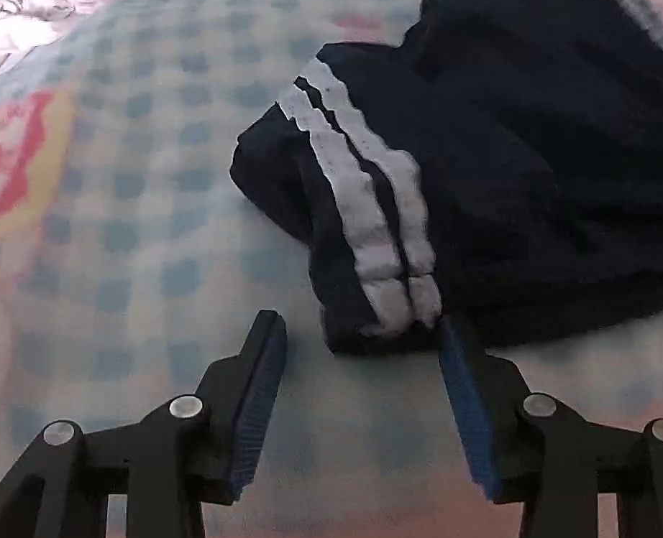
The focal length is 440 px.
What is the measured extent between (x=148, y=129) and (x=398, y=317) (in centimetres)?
14.8

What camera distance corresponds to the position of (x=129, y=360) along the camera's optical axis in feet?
0.44

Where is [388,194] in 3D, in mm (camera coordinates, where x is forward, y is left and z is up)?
(118, -15, 20)

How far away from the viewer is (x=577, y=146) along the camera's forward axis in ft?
0.46

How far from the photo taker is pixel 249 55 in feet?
0.69

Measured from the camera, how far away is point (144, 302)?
0.14 metres

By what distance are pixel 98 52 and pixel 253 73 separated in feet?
0.36

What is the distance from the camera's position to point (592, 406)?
4.99 inches

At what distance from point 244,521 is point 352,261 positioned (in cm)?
8.3

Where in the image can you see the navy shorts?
(549, 177)

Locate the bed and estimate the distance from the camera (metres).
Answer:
(139, 192), 0.170 metres

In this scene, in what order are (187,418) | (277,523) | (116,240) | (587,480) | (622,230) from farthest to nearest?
1. (116,240)
2. (622,230)
3. (277,523)
4. (187,418)
5. (587,480)

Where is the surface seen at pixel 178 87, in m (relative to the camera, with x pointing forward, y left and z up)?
(0.202, 0.079, 0.089)

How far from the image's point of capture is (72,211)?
160 millimetres

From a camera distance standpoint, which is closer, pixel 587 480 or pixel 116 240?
pixel 587 480

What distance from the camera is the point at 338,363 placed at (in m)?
0.13

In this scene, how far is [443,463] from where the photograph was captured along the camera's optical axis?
0.386 ft

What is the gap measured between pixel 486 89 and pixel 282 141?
0.262 feet

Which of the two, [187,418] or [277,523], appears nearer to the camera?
[187,418]
